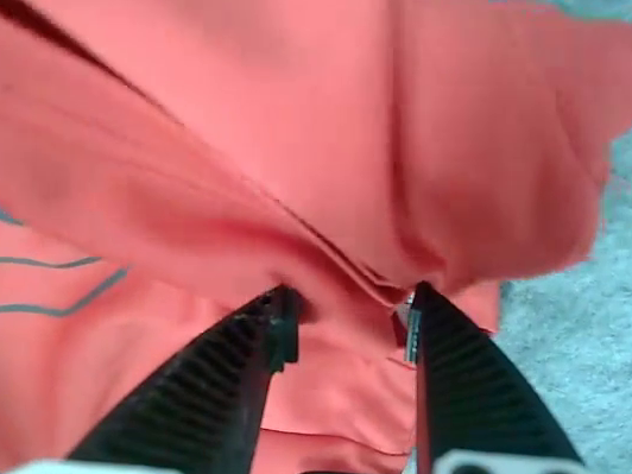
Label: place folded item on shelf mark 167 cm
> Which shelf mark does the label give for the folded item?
167 cm
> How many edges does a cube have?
12 edges
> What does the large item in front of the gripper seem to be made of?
It seems to be made of soft, smooth fabric.
> what depth is the red shirt at pixel (314,131) at
A rough figure will do.
About 109mm.
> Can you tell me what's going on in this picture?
A gripper with two dark fingers is close to some folded and bunched cloth that has a few thin lines printed on it, lying on a mottled surface.
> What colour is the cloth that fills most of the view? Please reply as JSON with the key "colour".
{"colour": "coral red"}
